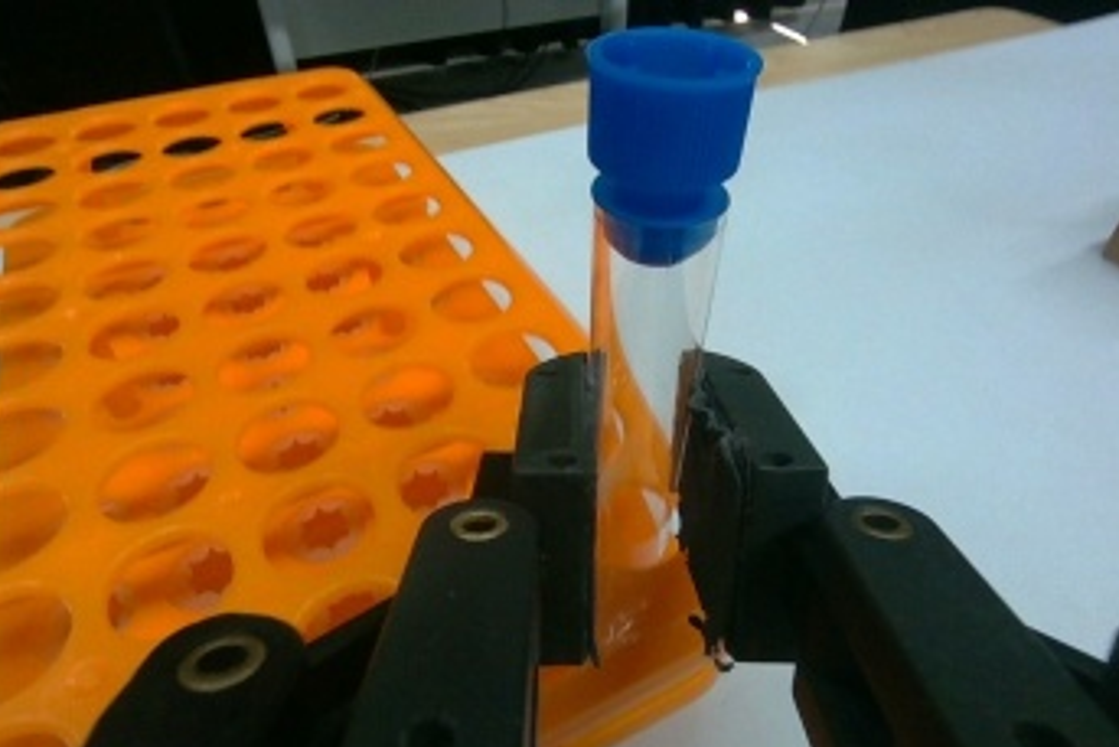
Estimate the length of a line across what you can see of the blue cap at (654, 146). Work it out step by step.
Physical span ≈ 1.3 cm
Edge pixels: (588, 146), (742, 146)
Span in the image = 742 - 588 = 154 px
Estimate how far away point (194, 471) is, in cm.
12.4
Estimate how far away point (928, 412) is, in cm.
19.9
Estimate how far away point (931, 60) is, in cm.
40.0
